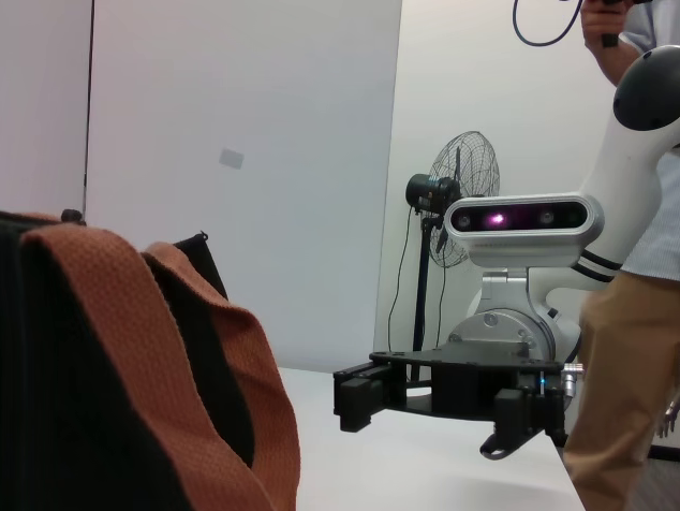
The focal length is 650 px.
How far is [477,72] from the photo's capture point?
266.7 cm

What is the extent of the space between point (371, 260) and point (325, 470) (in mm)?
346

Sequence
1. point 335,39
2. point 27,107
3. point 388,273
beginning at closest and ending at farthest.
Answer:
1. point 27,107
2. point 335,39
3. point 388,273

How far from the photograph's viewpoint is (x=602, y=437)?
1183 millimetres

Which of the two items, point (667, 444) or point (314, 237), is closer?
point (314, 237)

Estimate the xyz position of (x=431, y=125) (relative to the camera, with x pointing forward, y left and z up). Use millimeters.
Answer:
(2720, -380, 541)

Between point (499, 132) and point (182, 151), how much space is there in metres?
2.043

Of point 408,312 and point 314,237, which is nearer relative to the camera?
point 314,237

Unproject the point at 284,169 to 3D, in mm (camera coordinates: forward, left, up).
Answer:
(845, 72, 112)

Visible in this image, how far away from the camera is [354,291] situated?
0.846 meters

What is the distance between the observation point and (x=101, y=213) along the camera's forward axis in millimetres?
880

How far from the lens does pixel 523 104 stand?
2.658 m

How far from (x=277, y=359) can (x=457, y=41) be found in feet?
7.023

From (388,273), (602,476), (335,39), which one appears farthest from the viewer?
(388,273)

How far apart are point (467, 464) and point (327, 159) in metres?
0.420

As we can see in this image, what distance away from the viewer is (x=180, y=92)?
2.810 ft

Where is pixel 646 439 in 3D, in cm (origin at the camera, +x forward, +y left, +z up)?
(115.7, -53.4, -32.2)

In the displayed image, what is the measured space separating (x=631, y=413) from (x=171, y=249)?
106.2cm

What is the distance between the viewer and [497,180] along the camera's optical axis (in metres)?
2.688

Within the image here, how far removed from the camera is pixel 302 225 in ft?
2.780

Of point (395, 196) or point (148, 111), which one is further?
point (395, 196)

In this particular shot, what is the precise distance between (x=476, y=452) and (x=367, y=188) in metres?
0.362

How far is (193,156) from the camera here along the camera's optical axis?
0.860 meters
